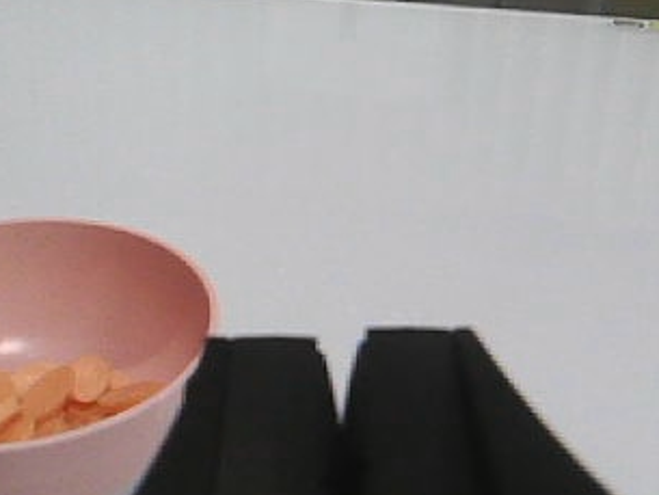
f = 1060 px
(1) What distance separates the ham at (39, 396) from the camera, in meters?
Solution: 0.379 meters.
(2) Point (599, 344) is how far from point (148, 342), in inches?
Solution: 7.7 inches.
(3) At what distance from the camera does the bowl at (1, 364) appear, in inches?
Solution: 16.2 inches.
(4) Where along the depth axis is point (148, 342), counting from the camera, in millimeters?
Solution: 406 millimeters.
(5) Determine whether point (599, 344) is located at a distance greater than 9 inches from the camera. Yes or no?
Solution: Yes.
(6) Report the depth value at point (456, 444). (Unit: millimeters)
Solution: 102 millimeters.
